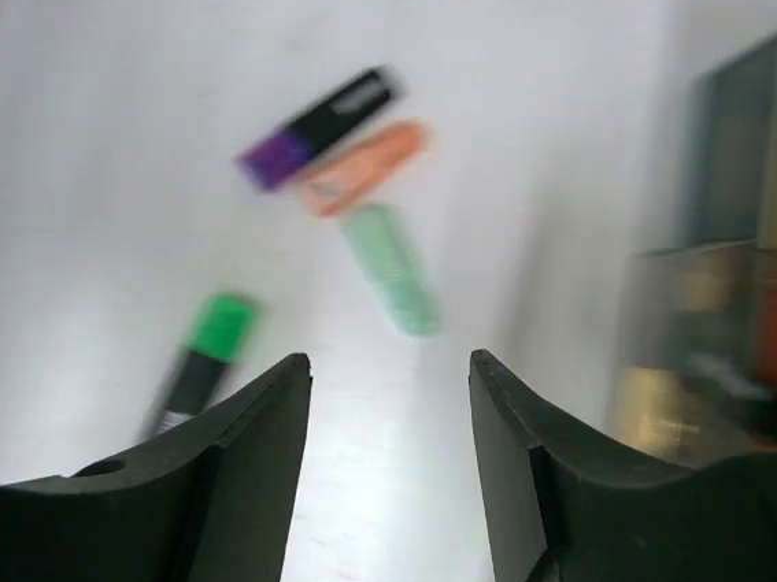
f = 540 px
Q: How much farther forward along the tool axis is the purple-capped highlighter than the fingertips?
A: 196mm
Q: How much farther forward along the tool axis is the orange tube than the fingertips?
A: 171mm
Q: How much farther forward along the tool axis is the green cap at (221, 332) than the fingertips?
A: 94mm
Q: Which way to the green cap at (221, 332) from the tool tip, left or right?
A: left
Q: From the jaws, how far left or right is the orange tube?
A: 39mm left
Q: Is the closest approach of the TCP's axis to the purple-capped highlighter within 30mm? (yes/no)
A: no
